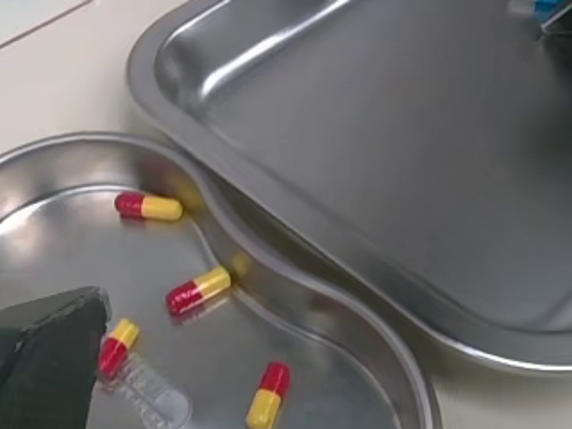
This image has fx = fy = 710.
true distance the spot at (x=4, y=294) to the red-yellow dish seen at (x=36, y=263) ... 14mm
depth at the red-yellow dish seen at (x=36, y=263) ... 230mm
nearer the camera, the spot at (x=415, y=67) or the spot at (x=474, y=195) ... the spot at (x=474, y=195)
